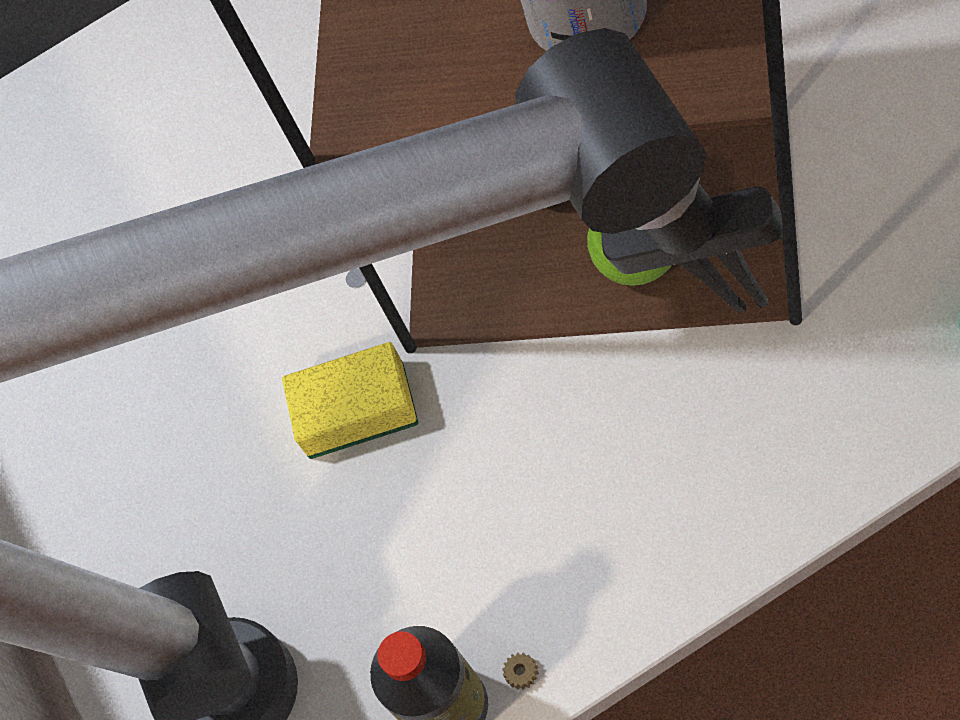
(1) depth from camera for the spot at pixel x=200, y=639
In cm, please.
Solution: 112 cm
(2) How far is the gear seen at x=522, y=678 from me, looking through this camera? In cm, please.
Solution: 120 cm
(3) Calculate the distance from the sponge seen at x=349, y=400 to the gear seen at x=522, y=678. In cm, please.
Solution: 26 cm
(4) Say whether the coin seen at x=355, y=278 sits closer to the lens than the bottle seen at x=426, y=678 does. Answer yes or no.
Solution: no
(5) what depth is the sponge seen at x=349, y=400 at
In cm, please.
Solution: 130 cm
(6) Between the spot at pixel x=823, y=617 and the spot at pixel x=366, y=330, which is at greater depth?
Solution: the spot at pixel x=823, y=617
(7) How far does the spot at pixel x=308, y=45 lie from the point of view of this shot? In cm, please.
Solution: 151 cm
(8) I need to know which is nearer the camera, the spot at pixel x=299, y=0 or the spot at pixel x=352, y=406.
Solution: the spot at pixel x=352, y=406
